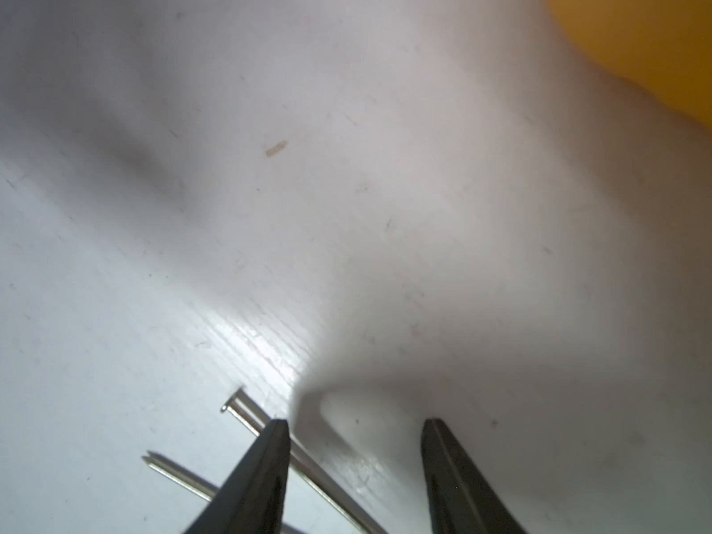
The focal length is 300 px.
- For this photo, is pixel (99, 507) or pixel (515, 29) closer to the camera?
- pixel (515, 29)
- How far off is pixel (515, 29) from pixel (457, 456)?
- 0.103 m
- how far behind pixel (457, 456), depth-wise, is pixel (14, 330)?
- 0.026 m
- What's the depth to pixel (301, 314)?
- 0.091 m
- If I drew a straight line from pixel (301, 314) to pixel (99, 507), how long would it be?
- 0.103 m
